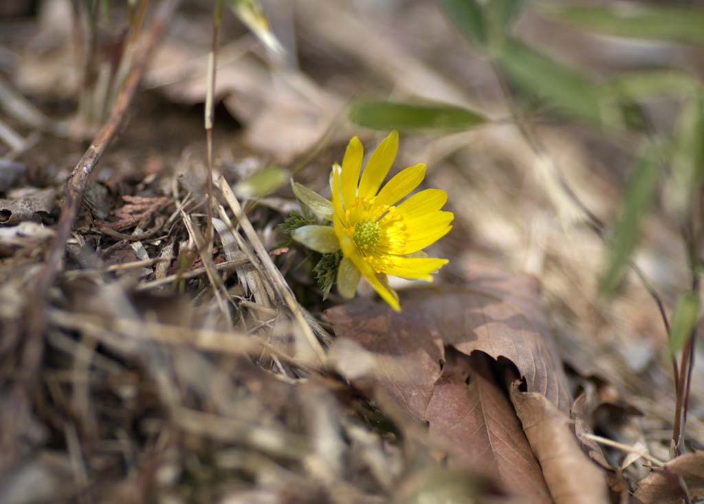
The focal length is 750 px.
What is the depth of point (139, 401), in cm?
13.8
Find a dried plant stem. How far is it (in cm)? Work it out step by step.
Position in the image: (587, 211)
Endpoints: (494, 67), (680, 397)
Span in the image = √((680 - 494)² + (397 - 67)²) = 379 px
Real span ≈ 9.5 cm
Distance from the camera = focal length × real span / span in the image = 750 × 9.5 / 379 = 18.8 cm
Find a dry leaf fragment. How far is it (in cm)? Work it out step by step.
Position in the image: (137, 212)
Endpoints: (106, 227), (168, 198)
Span in the image = √((168 - 106)² + (227 - 198)²) = 68 px
Real span ≈ 1.6 cm
Distance from the camera = focal length × real span / span in the image = 750 × 1.6 / 68 = 17.6 cm
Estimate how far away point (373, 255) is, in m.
0.181
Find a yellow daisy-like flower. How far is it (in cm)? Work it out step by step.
Position in the image: (377, 221)
Endpoints: (348, 145), (400, 308)
Span in the image = √((400 - 348)² + (308 - 145)²) = 171 px
Real span ≈ 4.1 cm
Distance from the camera = focal length × real span / span in the image = 750 × 4.1 / 171 = 18.0 cm
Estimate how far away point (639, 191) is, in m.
0.159
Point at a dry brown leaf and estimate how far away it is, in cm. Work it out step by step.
Position in the image: (466, 328)
Endpoints: (328, 311), (553, 343)
Span in the image = √((553 - 328)² + (343 - 311)²) = 227 px
Real span ≈ 5.4 cm
Distance from the camera = focal length × real span / span in the image = 750 × 5.4 / 227 = 17.8 cm
